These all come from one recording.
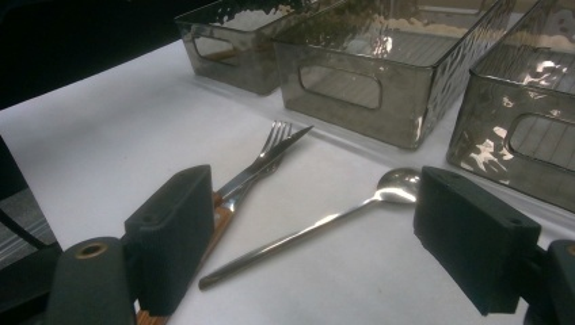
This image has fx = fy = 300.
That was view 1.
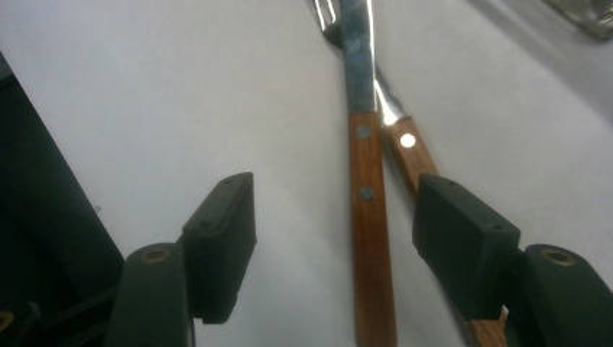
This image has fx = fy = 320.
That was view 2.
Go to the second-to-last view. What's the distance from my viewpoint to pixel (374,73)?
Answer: Approximately 8.8 inches.
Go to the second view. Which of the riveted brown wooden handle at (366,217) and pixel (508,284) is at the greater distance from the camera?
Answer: The riveted brown wooden handle at (366,217).
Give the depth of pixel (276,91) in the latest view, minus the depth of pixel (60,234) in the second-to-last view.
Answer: -3.0 inches.
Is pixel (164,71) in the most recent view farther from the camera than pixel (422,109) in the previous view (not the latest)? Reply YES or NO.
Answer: NO.
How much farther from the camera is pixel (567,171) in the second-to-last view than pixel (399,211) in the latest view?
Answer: 1.2 inches.
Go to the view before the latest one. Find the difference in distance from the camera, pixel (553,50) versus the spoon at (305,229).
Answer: Approximately 5.5 inches.
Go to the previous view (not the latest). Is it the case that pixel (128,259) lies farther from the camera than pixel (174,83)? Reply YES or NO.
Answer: NO.
